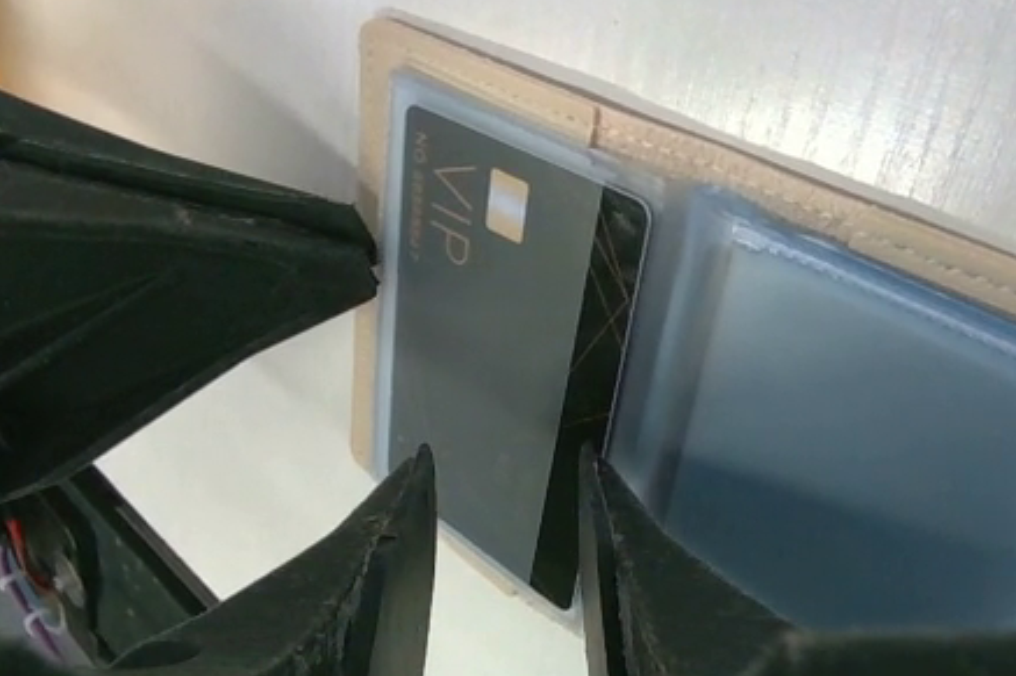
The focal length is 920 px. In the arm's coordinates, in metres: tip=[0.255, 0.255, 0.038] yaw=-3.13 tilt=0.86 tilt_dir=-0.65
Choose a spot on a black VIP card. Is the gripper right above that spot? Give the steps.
Black VIP card: at (519, 249)
Going straight down, the gripper lands at: (575, 441)
Error right in the image ≈ -0.013 m
Error up in the image ≈ 0.032 m
Image right, in the arm's axes = (cos(yaw), sin(yaw)) = (cos(-3.13), sin(-3.13)) = (-1.000, -0.012)
Image up, in the arm's axes = (-sin(yaw), cos(yaw)) = (0.012, -1.000)
Move = error right * image right + error up * image up = -0.013 * (-1.000, -0.012) + 0.032 * (0.012, -1.000) = (0.013, -0.032) m
Target = tip + move = (0.255, 0.255) + (0.013, -0.032) = (0.268, 0.223) m
Length of the move = sqrt(0.013^2 + (-0.032)^2) = 0.035 m
Lined up (within 0.02 m)? 0.035 >= 0.02, so no
